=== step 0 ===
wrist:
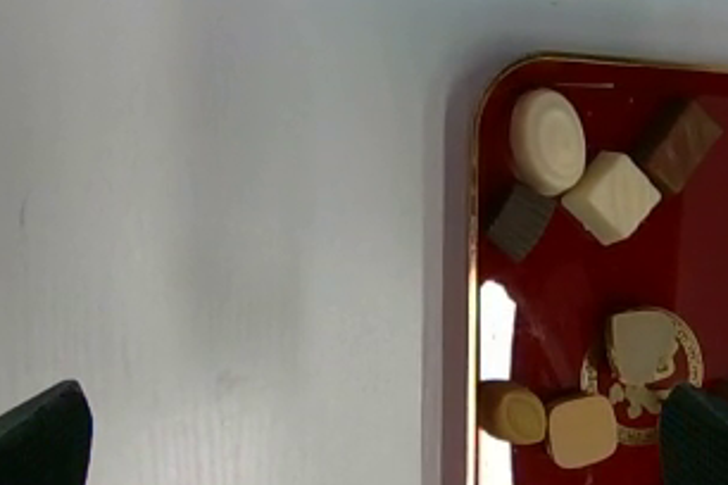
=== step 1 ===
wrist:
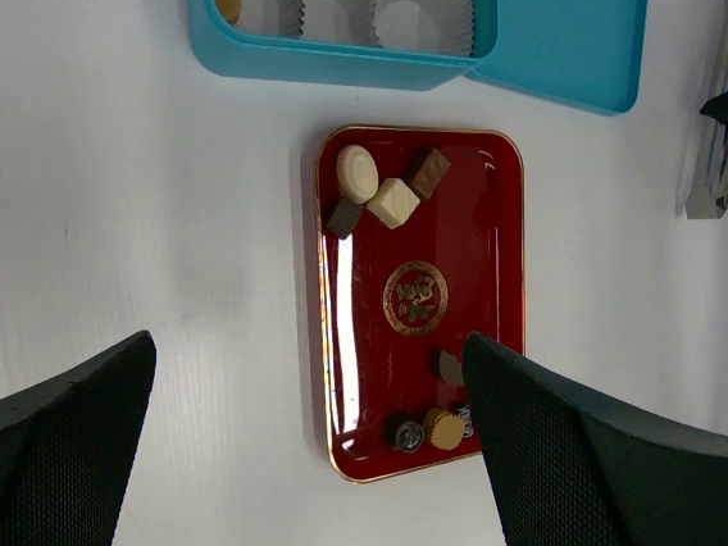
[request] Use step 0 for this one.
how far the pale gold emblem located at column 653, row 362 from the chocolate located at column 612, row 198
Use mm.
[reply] 64
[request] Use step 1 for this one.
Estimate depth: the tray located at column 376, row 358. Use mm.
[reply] 358
